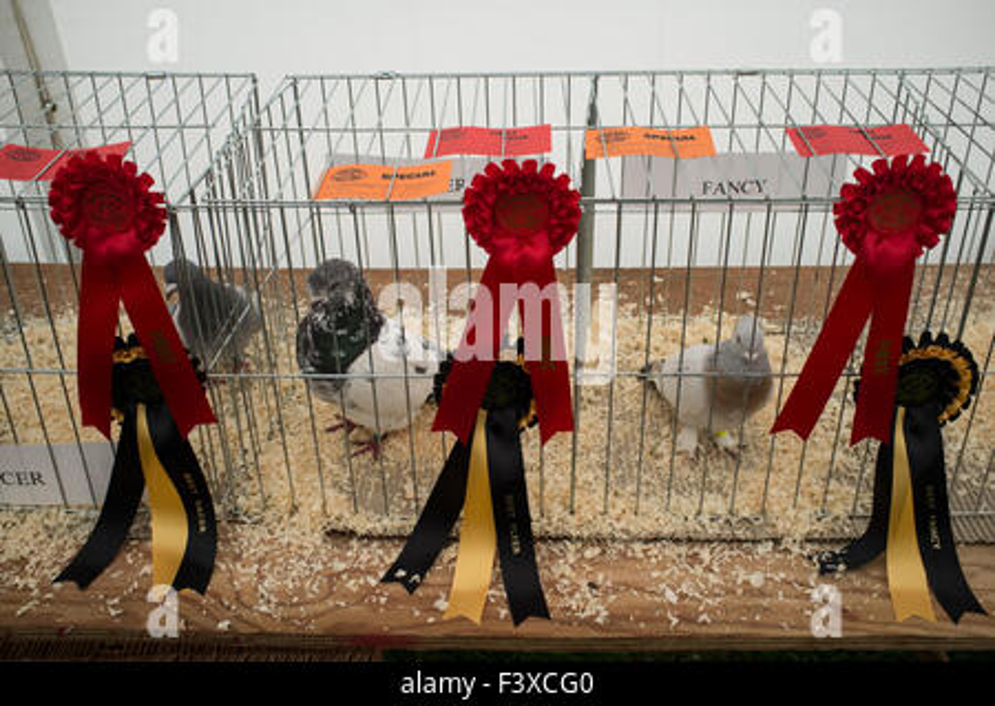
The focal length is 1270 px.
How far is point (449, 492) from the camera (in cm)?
117.3
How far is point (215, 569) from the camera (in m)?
1.164
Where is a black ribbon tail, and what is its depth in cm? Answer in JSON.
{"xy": [514, 516], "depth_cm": 116.3}
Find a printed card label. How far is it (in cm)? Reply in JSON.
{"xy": [732, 178], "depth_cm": 126.0}
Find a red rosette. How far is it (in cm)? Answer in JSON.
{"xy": [874, 288], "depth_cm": 105.8}
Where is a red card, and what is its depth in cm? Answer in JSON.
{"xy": [856, 140], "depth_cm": 118.3}
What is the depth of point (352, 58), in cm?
167.8
